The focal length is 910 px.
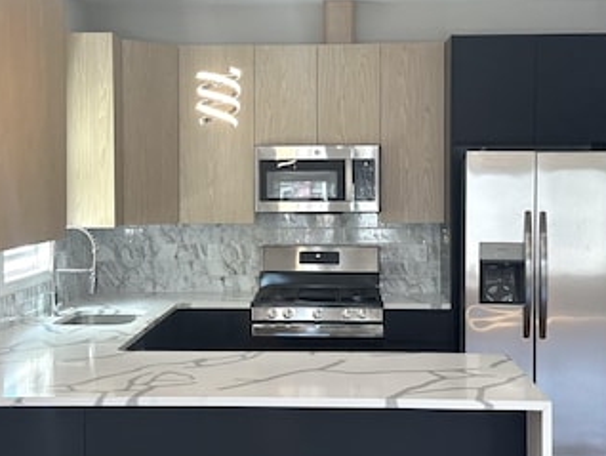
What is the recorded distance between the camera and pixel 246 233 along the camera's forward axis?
5.48m

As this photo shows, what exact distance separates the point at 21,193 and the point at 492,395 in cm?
181

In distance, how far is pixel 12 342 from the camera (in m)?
3.72

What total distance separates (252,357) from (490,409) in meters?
0.98

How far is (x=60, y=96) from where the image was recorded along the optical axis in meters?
3.74

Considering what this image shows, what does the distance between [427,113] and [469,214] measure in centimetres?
71

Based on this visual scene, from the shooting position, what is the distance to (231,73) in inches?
141

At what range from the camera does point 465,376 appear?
119 inches

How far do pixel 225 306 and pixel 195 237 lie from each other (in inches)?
27.9

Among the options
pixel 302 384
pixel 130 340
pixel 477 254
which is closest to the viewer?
pixel 302 384

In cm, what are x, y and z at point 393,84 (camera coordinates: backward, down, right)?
(-507, -80, 51)

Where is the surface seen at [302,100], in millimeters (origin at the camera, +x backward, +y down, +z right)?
(-5100, -722, -6)

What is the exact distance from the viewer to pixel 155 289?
548cm

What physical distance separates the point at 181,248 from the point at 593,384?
247 centimetres

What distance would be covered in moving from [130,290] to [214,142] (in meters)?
1.08

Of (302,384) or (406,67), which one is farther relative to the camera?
(406,67)

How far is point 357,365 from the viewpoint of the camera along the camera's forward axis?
3.19 meters

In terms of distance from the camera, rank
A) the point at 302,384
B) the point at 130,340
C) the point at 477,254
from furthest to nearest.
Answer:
1. the point at 477,254
2. the point at 130,340
3. the point at 302,384

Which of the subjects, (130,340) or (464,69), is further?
(464,69)

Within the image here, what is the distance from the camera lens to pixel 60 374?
307cm

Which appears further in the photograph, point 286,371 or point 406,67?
point 406,67

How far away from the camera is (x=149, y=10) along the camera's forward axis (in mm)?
5455

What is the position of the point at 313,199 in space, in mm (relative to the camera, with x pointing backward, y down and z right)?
(-5045, -160, 58)
